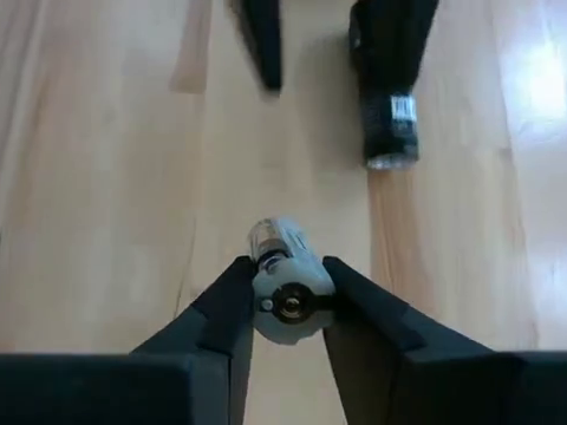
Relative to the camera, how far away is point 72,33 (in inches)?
8.11

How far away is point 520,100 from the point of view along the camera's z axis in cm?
25.0

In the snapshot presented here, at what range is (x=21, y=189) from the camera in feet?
0.60

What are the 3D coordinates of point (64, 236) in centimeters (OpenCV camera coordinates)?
(-10.7, 1.2, 18.0)

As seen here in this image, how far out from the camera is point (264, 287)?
90 millimetres

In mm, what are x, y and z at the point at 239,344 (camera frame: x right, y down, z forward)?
(-8, 23, 67)

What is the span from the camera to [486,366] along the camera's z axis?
0.04 meters

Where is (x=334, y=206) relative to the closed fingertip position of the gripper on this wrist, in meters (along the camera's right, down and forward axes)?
(0.024, -0.022, 0.101)

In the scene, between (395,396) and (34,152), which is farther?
(34,152)

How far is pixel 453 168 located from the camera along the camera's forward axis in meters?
0.23

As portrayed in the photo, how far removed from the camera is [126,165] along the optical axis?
19.4 centimetres

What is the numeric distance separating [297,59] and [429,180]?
104 mm

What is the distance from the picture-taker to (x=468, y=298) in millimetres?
212

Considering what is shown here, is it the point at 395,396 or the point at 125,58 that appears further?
the point at 125,58

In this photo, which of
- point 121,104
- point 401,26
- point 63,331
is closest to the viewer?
point 401,26

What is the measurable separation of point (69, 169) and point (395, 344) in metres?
0.18

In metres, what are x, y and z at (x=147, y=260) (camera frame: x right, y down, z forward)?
(-0.068, 0.024, 0.185)

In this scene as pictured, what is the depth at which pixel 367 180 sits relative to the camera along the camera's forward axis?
0.714ft

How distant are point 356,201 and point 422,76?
95mm

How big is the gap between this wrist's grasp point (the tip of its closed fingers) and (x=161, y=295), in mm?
99

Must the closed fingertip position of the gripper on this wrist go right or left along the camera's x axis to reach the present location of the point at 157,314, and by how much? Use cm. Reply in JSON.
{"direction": "left", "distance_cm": 6.4}

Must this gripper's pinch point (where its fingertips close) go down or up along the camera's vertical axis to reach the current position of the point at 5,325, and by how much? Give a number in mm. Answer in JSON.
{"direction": "down", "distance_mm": 33}

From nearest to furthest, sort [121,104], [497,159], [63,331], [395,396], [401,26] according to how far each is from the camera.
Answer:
[395,396] → [401,26] → [63,331] → [121,104] → [497,159]

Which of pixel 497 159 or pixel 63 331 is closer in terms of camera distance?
pixel 63 331

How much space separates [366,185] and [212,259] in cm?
9.4

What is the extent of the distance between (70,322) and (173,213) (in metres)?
0.07

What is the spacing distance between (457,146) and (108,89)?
0.666 ft
